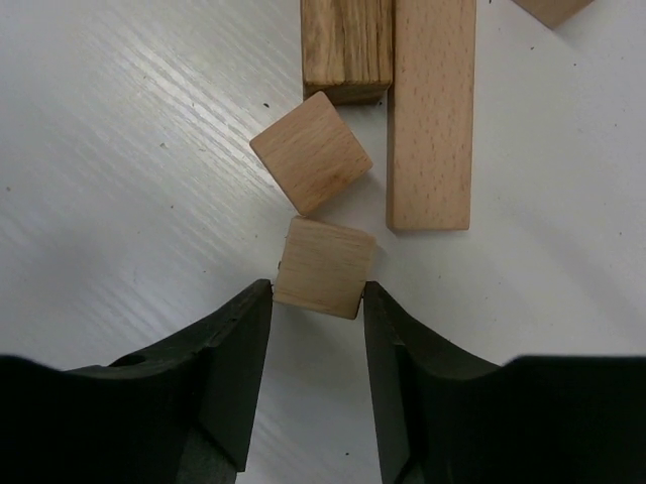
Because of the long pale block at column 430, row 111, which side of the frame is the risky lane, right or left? right
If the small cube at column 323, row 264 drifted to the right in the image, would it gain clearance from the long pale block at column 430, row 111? no
